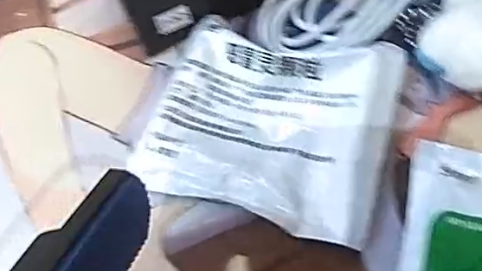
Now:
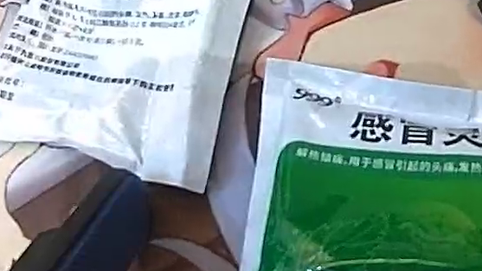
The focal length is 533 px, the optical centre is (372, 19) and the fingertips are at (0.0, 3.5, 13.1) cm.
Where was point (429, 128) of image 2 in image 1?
out of view
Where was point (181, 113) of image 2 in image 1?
[341, 183]
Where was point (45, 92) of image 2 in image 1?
[208, 153]
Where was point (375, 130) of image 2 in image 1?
out of view
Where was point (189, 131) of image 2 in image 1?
[350, 198]
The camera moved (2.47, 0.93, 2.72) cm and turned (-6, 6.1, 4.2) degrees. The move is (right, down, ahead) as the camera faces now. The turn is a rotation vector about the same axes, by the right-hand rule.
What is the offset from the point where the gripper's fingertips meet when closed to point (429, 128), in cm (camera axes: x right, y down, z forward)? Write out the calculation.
Match in image 1: out of view, so can't triangulate
Depth by eye ~ 12.0 cm
Right of the camera = (x - centre x) * depth / focal length = (429 - 372) * 12.0 / 533 = 1.3 cm
Down from the camera = (y - centre y) * depth / focal length = (128 - 19) * 12.0 / 533 = 2.5 cm
Offset = (right, down, depth) - fingertips = (1.3, 2.5, 12.0) - (0.0, 3.5, 13.1) = (1.3, -1.0, -1.1) cm
If I closed now, would that point be between the fingertips? maybe
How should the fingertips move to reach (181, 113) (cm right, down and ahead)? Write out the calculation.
Match in image 1: (341, 183)
Lens distortion: too large to triangulate
Depth by eye ~ 12.3 cm
Right of the camera ~ -4.7 cm
Down from the camera ~ 2.3 cm
Offset = (right, down, depth) - fingertips = (-4.7, 2.3, 12.3) - (0.0, 3.5, 13.1) = (-4.7, -1.2, -0.8) cm
If I closed now, would that point be between the fingertips? maybe
